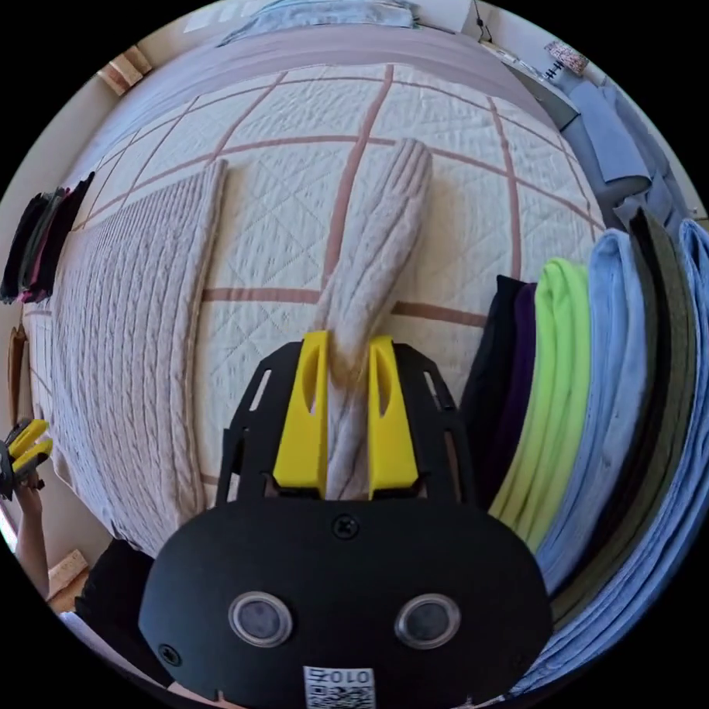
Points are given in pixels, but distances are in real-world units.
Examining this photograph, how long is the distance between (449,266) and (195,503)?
0.31 meters

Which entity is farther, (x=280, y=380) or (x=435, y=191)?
(x=435, y=191)

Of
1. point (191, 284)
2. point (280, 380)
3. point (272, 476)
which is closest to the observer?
point (272, 476)

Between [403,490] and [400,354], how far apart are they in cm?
6.2

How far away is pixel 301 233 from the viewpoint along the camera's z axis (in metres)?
0.15

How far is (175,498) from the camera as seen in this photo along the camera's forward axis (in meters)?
0.14

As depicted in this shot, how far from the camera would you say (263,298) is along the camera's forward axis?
149 millimetres

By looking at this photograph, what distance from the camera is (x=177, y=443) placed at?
0.14 m

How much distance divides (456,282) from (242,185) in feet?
0.66

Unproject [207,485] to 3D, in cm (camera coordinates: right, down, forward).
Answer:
(-13.6, 12.1, 14.9)

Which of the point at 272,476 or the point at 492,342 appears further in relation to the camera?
the point at 492,342

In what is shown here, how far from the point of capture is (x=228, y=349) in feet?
0.49

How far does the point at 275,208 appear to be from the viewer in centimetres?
14.6

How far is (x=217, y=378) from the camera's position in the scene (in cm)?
14.9

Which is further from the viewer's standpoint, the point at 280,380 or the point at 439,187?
the point at 439,187

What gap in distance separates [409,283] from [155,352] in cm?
22.1

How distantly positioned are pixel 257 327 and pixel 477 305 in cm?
16.9

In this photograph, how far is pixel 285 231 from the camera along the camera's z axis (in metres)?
0.15

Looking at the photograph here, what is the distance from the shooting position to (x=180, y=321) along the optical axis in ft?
0.46

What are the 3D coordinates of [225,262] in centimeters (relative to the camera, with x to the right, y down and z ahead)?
(-10.2, -7.5, 14.6)

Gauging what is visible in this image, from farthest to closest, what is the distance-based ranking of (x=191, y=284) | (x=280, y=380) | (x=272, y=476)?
1. (x=191, y=284)
2. (x=280, y=380)
3. (x=272, y=476)

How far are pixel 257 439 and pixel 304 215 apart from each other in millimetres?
161

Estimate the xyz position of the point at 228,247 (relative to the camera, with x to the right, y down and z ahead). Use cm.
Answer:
(-10.1, -8.8, 14.6)
